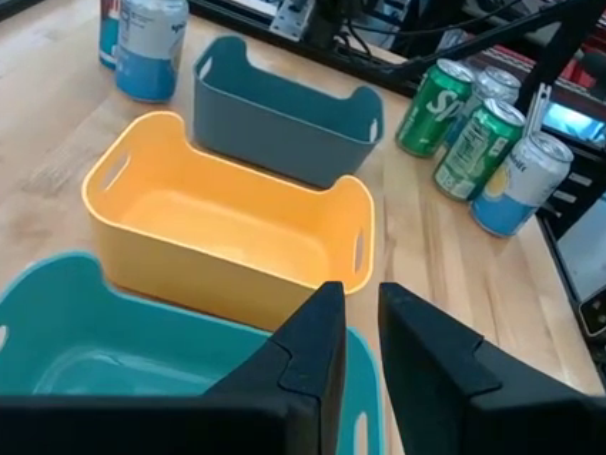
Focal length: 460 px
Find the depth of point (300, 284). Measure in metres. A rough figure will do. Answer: 0.31 metres
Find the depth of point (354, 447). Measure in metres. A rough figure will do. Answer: 0.27 metres
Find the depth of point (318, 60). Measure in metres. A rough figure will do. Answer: 0.77 metres
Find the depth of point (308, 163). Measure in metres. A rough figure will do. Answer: 0.49 metres
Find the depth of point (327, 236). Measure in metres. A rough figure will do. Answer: 0.44 metres
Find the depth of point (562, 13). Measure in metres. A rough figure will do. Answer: 0.68 metres
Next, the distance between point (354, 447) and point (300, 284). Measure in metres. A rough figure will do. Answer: 0.10 metres
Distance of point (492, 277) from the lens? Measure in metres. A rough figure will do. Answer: 0.50 metres
